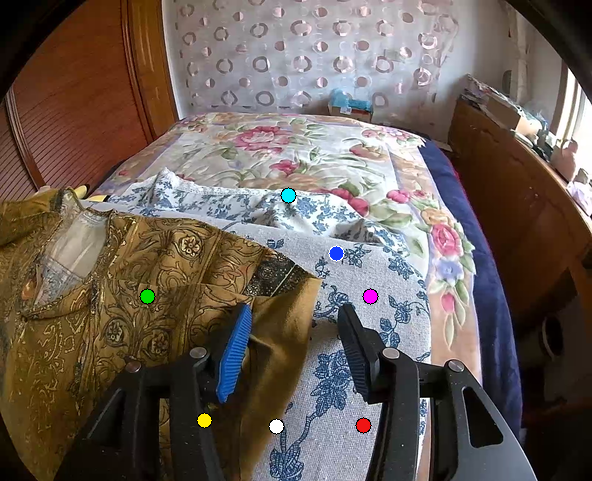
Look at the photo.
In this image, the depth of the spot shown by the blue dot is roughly 15.7 centimetres.
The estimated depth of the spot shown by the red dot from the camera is 9.0 centimetres.
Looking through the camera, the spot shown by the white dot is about 8.9 centimetres away.
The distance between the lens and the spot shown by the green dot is 12.2 centimetres.
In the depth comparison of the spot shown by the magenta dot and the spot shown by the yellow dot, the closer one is the spot shown by the yellow dot.
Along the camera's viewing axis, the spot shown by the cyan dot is 57.1 centimetres out.
